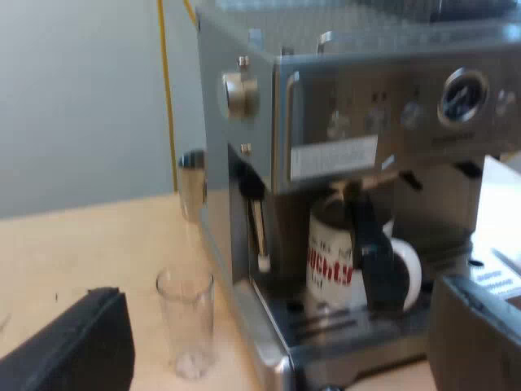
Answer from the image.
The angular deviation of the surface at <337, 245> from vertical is 2 deg.
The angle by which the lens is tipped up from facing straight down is 60 deg.
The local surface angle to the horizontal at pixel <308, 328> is 1 deg.
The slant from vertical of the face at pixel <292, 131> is 0 deg.
